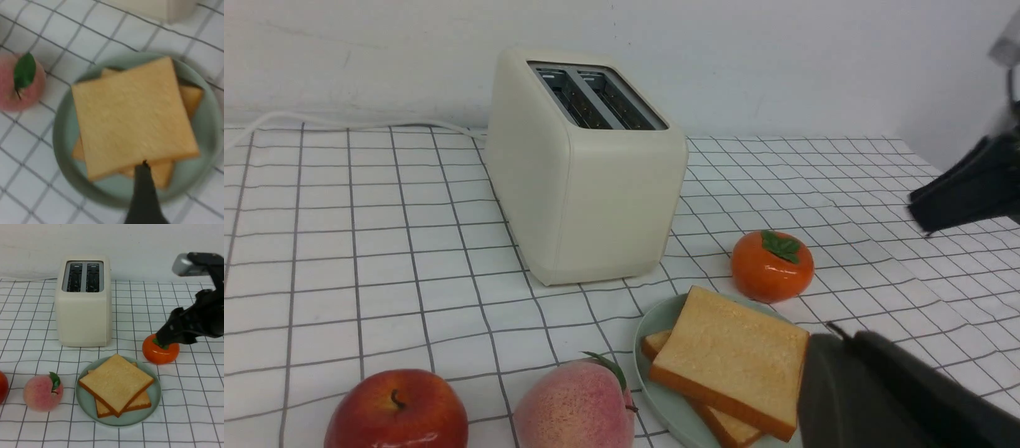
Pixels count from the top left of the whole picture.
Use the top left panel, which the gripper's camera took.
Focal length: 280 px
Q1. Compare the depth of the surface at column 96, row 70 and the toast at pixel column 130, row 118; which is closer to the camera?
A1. The toast at pixel column 130, row 118.

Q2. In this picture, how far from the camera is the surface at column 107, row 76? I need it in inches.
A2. 12.4 inches.

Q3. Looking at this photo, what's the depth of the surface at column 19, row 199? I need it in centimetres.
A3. 35.9 centimetres.

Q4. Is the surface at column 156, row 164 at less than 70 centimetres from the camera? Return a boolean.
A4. True

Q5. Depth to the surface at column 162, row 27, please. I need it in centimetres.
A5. 34.7 centimetres.

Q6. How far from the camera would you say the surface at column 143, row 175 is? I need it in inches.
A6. 4.1 inches.

